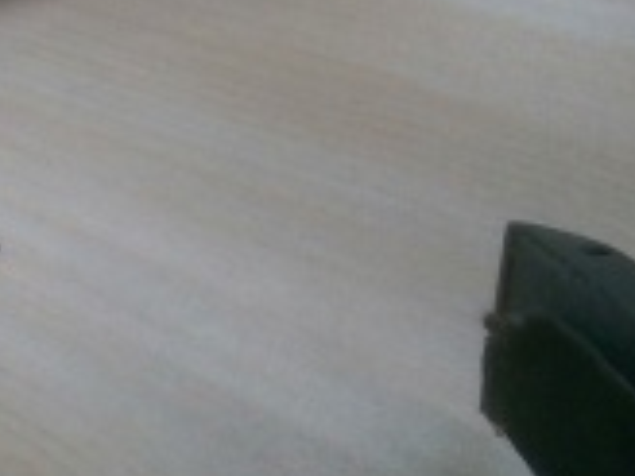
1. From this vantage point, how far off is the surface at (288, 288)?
About 14.4cm.
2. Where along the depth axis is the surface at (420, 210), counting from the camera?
About 15.1cm.
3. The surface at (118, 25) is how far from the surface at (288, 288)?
About 7.3cm.
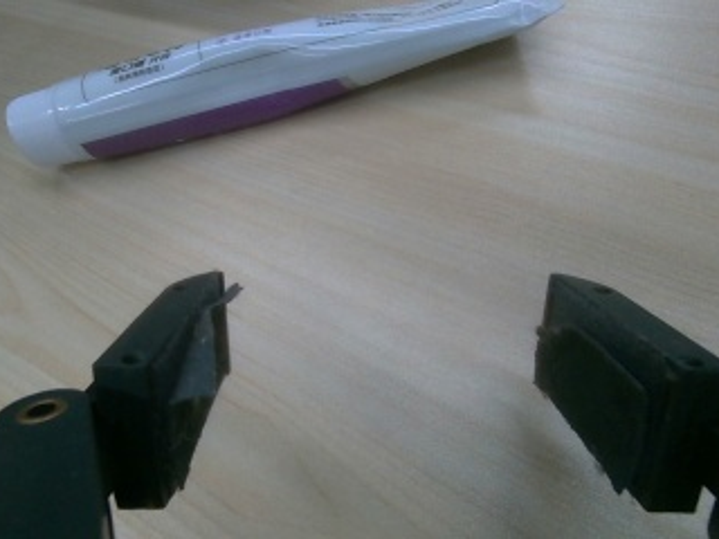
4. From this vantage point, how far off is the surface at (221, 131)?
About 18.9cm.
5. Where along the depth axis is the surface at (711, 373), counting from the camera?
About 6.5cm.
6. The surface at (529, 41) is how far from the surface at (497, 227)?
About 8.7cm.
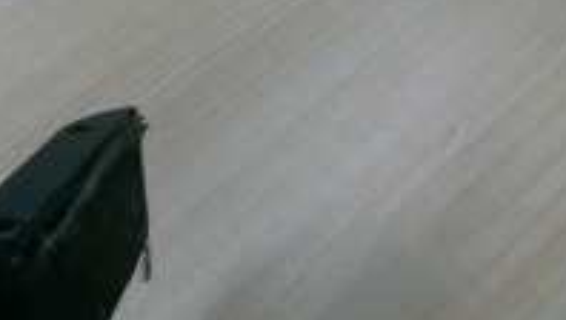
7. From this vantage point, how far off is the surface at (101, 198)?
About 8.4cm.
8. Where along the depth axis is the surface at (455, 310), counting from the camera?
About 12.7cm.
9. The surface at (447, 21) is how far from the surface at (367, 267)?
About 6.8cm.
